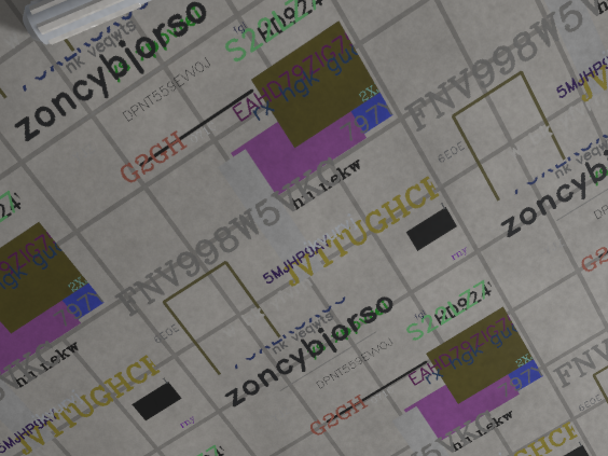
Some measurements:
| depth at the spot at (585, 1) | 10.4 inches |
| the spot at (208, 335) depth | 11.3 inches |
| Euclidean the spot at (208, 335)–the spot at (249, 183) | 2.9 inches |
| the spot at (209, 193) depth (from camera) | 10.6 inches |
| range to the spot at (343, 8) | 10.0 inches |
